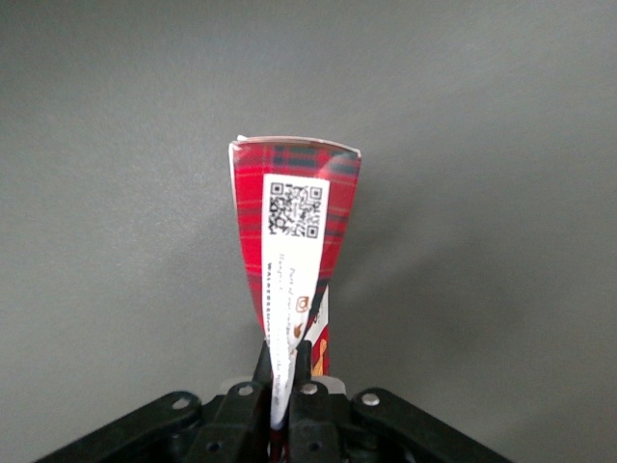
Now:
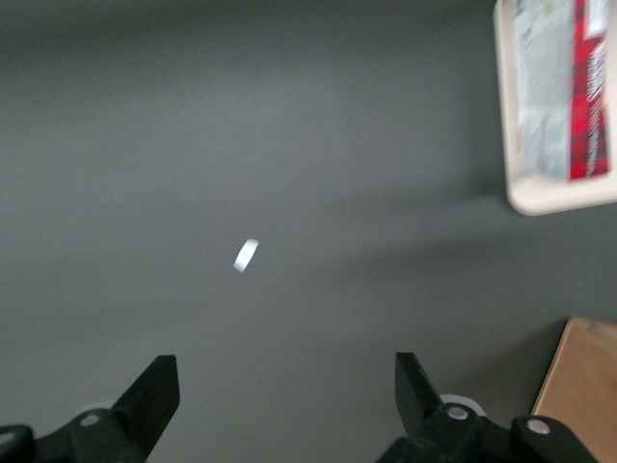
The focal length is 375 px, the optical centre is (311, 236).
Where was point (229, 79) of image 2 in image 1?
[170, 32]
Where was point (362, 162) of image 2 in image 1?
[477, 109]
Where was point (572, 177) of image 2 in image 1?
out of view
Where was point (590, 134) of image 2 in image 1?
out of view
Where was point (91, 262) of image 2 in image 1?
out of view
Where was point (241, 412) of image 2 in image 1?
out of view
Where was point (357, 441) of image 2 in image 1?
out of view
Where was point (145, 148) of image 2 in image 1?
[37, 223]
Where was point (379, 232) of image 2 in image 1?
[549, 235]
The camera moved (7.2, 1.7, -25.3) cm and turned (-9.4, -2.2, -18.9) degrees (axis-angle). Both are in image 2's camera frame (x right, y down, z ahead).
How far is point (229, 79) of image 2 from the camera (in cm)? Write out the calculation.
Match in image 1: (170, 32)
Lens distortion: small
Corrected for the turn = (170, 32) rotated by (9.4, 2.2, 18.9) degrees = (262, -91)
Shift in y = -91 - 79 = -170 px
Pixels from centre = -91 - 236 = -327 px
Depth = (focal length * move down - pixels from centre * move ahead) / shift = (375 * 1.7 - (-327) * (-25.3)) / (-170) = (637.5 - 8273.1) / (-170) = -7635.6 / (-170) = 44.9 cm
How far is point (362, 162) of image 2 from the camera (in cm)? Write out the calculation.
Match in image 1: (477, 109)
Lens distortion: small
Corrected for the turn = (477, 109) rotated by (9.4, 2.2, 18.9) degrees = (551, 104)
Shift in x = 551 - 362 = 189 px
Pixels from centre = 551 - 311 = 240 px
Depth = (focal length * move right - pixels from centre * move ahead) / shift = (375 * 7.2 - 240 * (-25.3)) / 189 = (2700 - (-6072)) / 189 = 8772 / 189 = 46.4 cm
